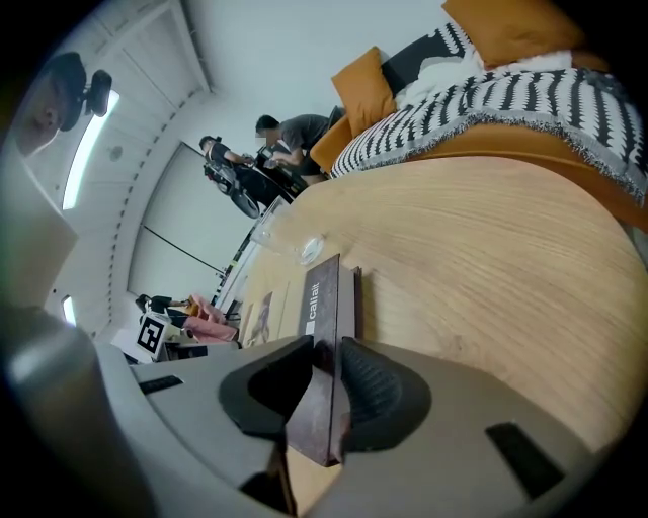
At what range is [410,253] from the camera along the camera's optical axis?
12.4 centimetres

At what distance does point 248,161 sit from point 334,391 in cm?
220.5

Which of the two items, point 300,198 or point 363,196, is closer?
point 363,196

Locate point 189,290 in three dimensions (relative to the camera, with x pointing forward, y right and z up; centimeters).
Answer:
(277.5, -314.3, -62.6)

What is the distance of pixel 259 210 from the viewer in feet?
5.867

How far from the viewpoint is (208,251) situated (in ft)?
8.947

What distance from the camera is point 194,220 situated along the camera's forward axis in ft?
7.918

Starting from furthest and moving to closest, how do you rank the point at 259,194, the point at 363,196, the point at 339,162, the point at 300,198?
the point at 259,194 > the point at 339,162 > the point at 300,198 > the point at 363,196

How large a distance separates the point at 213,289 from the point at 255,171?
2824mm

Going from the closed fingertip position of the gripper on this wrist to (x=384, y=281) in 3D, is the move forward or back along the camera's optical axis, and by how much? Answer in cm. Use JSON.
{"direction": "forward", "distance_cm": 2.4}

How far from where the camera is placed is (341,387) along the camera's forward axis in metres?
0.090

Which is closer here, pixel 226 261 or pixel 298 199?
pixel 298 199

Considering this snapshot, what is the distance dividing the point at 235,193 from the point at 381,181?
2.006m

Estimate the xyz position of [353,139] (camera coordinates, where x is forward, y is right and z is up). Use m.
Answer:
(0.905, 0.182, 0.880)

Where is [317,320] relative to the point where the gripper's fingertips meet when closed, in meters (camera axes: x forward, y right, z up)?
(0.012, -0.002, 0.007)

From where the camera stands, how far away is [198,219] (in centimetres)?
244.2

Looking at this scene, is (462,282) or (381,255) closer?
(462,282)

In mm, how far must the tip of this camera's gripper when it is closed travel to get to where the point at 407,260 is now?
95

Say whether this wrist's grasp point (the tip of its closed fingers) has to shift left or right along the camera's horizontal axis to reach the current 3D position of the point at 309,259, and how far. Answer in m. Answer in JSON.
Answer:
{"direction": "left", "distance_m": 0.024}

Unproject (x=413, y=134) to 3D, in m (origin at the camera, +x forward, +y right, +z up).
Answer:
(0.384, 0.285, 0.433)

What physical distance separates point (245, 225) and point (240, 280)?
45.54 inches

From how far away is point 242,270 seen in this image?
9.765 feet

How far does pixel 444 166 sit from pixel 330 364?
0.751ft

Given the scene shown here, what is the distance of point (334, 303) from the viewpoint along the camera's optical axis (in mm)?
117

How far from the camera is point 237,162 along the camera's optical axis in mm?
1432

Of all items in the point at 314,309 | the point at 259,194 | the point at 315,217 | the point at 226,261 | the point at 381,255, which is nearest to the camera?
the point at 314,309

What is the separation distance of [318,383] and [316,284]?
80mm
